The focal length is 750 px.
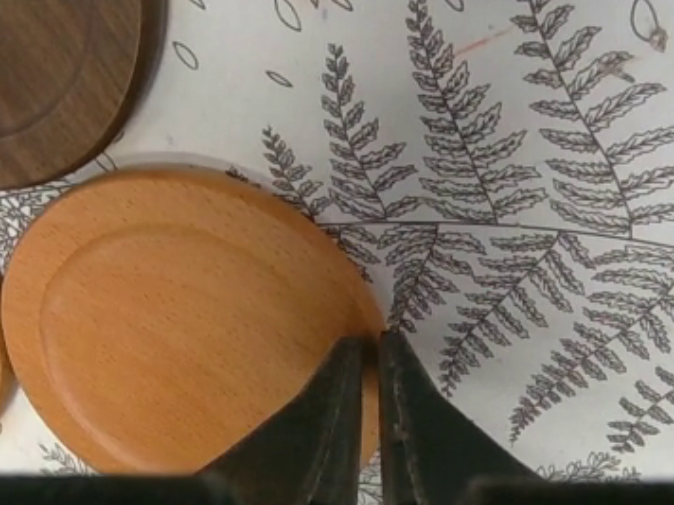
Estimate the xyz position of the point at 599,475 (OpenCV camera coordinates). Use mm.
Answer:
(58, 49, 161)

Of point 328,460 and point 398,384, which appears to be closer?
point 328,460

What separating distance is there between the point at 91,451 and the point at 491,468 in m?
0.126

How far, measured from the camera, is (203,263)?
5.95 inches

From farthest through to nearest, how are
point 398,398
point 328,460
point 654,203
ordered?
point 654,203 → point 398,398 → point 328,460

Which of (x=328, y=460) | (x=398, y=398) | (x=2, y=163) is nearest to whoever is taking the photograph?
(x=328, y=460)

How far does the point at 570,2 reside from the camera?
120 millimetres

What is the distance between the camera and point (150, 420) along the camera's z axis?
0.172 meters

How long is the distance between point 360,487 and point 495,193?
62mm

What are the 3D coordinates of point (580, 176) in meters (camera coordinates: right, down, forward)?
(0.044, -0.014, 0.132)

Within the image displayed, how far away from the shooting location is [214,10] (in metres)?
0.135

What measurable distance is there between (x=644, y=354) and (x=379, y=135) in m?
0.068

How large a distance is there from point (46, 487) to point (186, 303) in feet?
0.401

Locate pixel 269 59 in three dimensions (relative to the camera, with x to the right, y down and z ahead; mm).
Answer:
(-12, -35, 137)

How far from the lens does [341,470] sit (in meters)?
0.081

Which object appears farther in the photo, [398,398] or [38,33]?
[38,33]

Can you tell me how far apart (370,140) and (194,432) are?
0.260ft

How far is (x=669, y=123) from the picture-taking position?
124 mm

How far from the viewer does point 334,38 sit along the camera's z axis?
0.132 meters

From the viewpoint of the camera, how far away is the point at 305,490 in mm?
73

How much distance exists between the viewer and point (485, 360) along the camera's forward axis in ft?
0.506

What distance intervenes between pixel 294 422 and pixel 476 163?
63mm

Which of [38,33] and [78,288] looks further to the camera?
[78,288]
